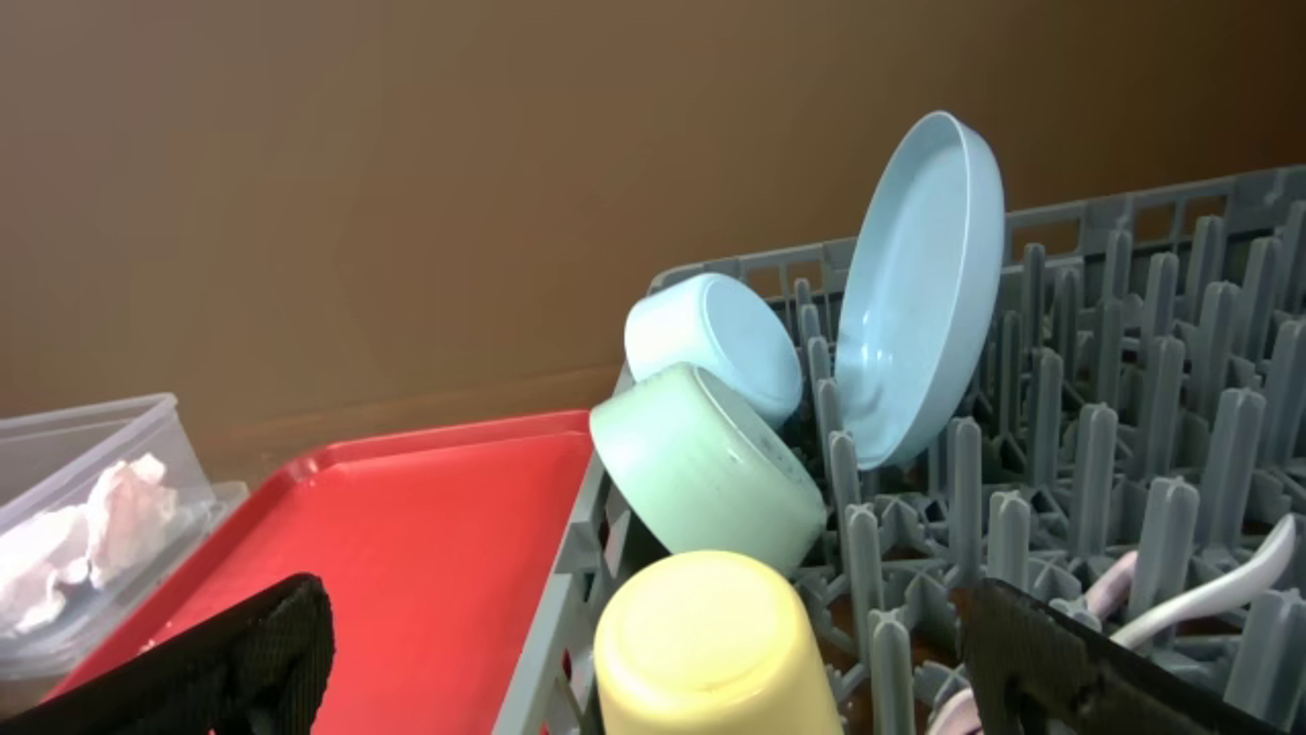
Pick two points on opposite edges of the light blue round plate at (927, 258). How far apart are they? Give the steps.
Physical size ≈ 15.8 cm
Edges: (882, 464), (958, 121)
Apparent size = sqrt((958 - 882)^2 + (464 - 121)^2) = 351 px
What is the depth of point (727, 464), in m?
0.253
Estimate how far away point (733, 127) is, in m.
0.554
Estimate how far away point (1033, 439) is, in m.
0.342
